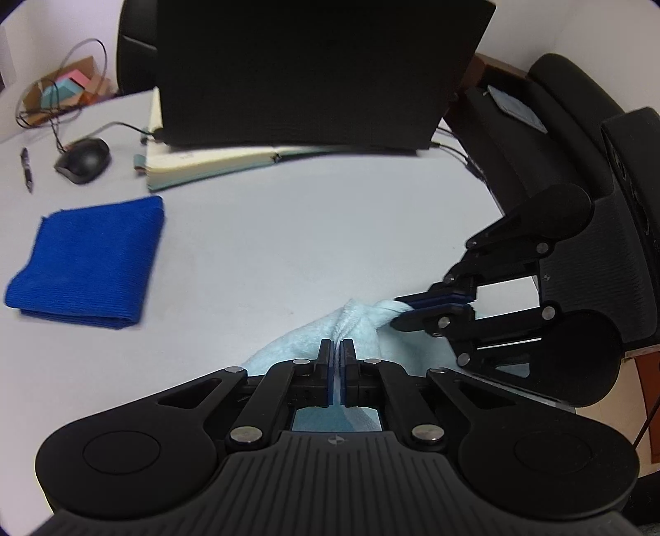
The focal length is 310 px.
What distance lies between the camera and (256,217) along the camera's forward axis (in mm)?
286

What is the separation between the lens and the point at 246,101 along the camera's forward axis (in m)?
0.255

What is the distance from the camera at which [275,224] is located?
286mm

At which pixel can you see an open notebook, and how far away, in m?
[215, 163], 0.288 m

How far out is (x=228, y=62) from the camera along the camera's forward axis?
21.2cm

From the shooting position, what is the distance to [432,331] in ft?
0.594

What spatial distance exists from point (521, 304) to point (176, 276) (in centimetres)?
34.6

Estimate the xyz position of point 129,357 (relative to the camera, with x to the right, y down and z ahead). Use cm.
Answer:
(-16.8, 6.9, 20.2)

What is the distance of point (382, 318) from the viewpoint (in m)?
0.196

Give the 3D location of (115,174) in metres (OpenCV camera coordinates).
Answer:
(-0.263, -0.114, 0.282)

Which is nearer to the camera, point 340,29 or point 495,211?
point 340,29

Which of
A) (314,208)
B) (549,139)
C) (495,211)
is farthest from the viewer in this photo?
(549,139)

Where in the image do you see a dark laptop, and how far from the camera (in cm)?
[314, 70], 24.4 cm

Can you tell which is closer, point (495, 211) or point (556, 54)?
point (495, 211)

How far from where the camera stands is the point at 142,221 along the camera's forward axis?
0.241 m

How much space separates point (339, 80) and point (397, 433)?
11.63 inches

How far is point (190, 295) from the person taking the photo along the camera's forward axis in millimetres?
238

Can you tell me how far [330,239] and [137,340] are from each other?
0.195 m

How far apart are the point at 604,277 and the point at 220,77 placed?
314 millimetres

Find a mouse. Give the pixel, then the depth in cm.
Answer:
[85, 159], 26.2 cm
